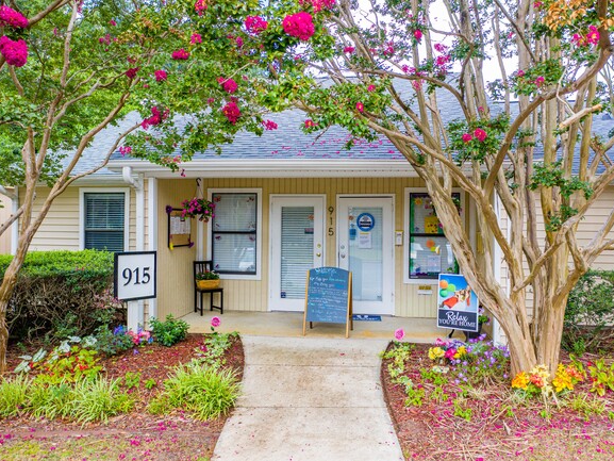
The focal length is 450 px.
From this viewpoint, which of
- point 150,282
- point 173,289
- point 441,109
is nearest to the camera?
point 150,282

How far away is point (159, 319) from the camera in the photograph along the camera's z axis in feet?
18.9

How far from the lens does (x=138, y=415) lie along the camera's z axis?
11.7 ft

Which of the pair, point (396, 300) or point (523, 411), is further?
point (396, 300)

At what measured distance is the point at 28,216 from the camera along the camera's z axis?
425cm

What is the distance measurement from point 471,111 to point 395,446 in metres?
3.01

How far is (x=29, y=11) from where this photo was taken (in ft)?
15.2

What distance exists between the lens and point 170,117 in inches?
174

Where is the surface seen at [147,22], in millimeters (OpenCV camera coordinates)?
(-1483, -1929, 4149)

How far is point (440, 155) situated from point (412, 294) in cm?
350

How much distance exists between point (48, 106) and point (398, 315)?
206 inches

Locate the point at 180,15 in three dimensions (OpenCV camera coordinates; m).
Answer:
(-1.26, -2.14, 4.44)

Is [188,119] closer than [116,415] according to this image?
No

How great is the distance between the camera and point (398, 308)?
21.7ft

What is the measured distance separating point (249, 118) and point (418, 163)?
5.20 ft

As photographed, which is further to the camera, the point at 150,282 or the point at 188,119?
the point at 188,119

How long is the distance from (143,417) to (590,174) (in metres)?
4.27

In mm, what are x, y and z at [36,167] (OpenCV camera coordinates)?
(-2588, -601, 4284)

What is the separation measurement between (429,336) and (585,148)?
2.76 meters

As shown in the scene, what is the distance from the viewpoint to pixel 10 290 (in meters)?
4.12

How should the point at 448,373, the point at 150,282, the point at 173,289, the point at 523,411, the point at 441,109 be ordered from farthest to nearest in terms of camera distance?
the point at 441,109 → the point at 173,289 → the point at 150,282 → the point at 448,373 → the point at 523,411

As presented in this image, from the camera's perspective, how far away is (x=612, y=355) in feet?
15.3

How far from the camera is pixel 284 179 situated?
6.82m
